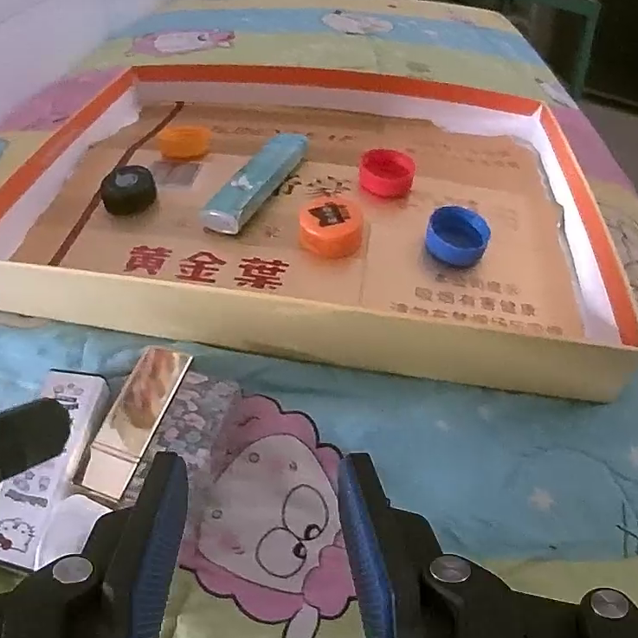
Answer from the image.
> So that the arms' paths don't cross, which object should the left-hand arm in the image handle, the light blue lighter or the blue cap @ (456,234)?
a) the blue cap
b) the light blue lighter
b
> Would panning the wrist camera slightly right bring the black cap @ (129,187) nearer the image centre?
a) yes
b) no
b
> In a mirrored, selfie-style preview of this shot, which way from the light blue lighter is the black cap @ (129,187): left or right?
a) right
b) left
a
